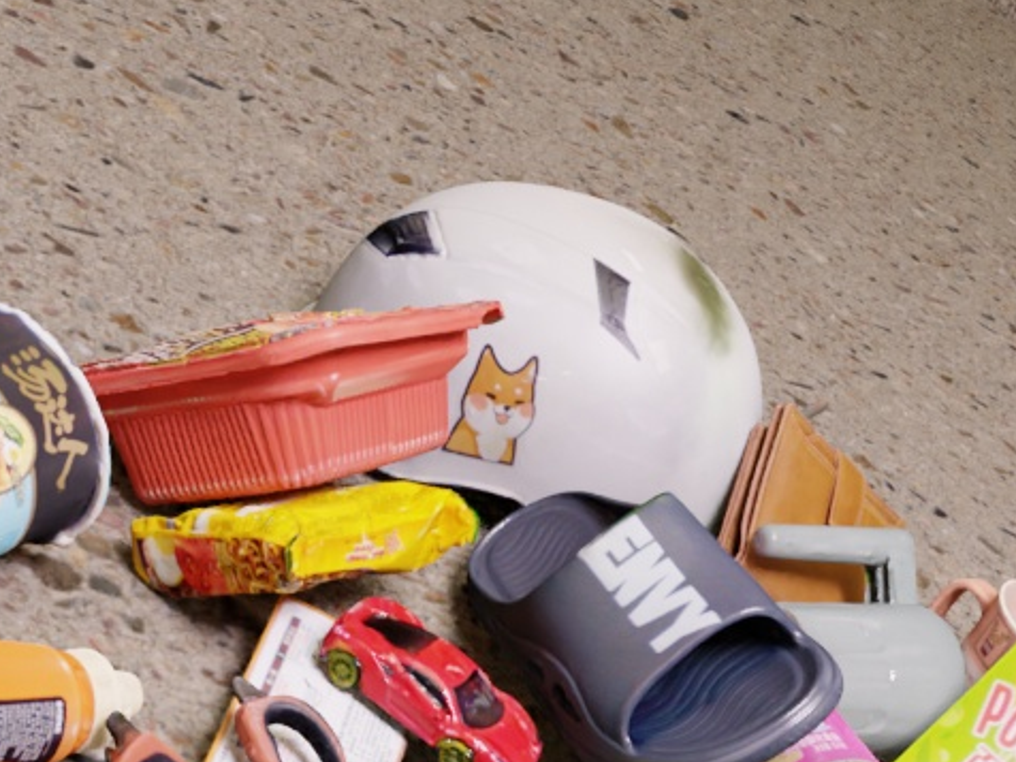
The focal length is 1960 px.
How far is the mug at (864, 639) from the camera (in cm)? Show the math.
Opposite edges: (773, 524), (895, 755)
Real size ~ 13.6 cm
Size in pixels = sqrt((895 - 773)**2 + (755 - 524)**2) = 261 px
Distance = focal length * real size / size in pixels = 1960 * 13.6 / 261 = 102.1 cm
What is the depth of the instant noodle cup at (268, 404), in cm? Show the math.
Opposite edges: (98, 404), (503, 312)
Real size ~ 19.5 cm
Size in pixels = sqrt((503 - 98)**2 + (404 - 312)**2) = 415 px
Distance = focal length * real size / size in pixels = 1960 * 19.5 / 415 = 92.1 cm
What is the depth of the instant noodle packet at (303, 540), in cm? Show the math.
Opposite edges: (134, 568), (477, 515)
Real size ~ 15.8 cm
Size in pixels = sqrt((477 - 134)**2 + (568 - 515)**2) = 347 px
Distance = focal length * real size / size in pixels = 1960 * 15.8 / 347 = 89.2 cm
